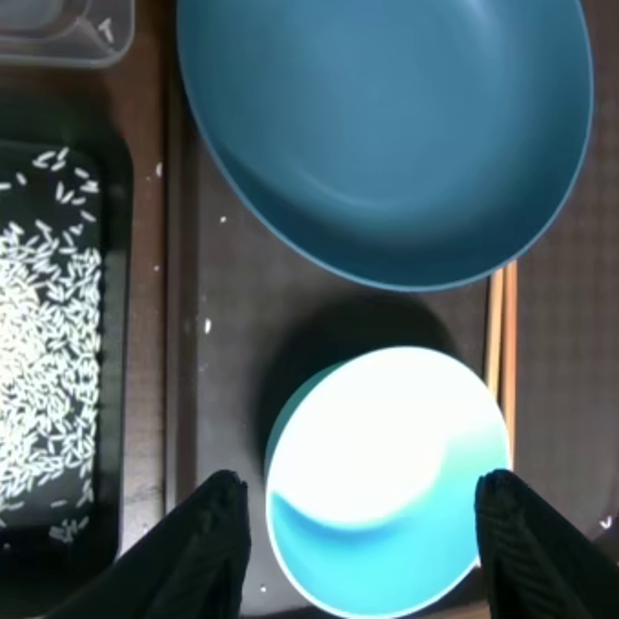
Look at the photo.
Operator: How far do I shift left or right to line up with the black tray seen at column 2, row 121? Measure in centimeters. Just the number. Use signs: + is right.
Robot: -13.9
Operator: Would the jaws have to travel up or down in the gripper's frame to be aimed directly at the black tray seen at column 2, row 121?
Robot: up
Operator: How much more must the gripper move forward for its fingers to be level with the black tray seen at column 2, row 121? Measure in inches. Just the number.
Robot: 6.5
